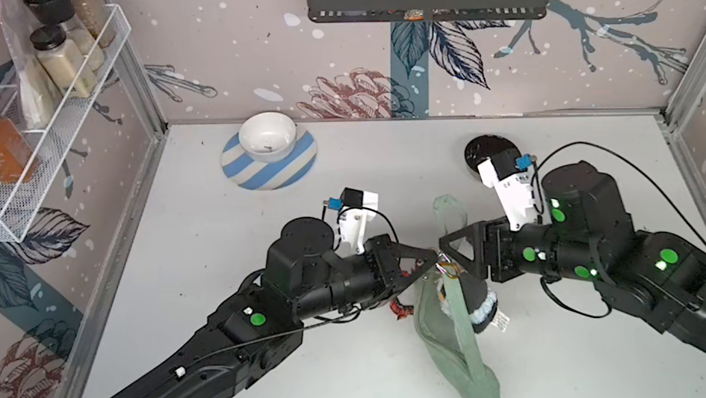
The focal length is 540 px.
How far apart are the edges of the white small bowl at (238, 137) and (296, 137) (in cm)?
12.0
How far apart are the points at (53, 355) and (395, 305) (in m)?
0.579
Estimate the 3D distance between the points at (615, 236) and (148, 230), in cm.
87.1
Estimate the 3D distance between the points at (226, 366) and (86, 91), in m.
0.522
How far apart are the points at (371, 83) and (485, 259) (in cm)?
68.5
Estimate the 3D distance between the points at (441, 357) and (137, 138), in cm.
86.5
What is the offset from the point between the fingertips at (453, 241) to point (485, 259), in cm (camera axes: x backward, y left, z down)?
8.9, -2.5, 0.9
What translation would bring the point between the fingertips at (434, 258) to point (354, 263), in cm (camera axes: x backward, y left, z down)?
6.6, 10.0, -0.5
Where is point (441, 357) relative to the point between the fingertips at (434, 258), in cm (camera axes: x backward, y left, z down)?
-3.1, -1.3, 14.1
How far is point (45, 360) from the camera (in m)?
0.881
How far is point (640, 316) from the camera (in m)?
0.501
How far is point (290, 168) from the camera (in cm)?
113.9
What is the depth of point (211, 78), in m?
1.196
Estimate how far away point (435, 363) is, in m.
0.768
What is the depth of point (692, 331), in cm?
48.2
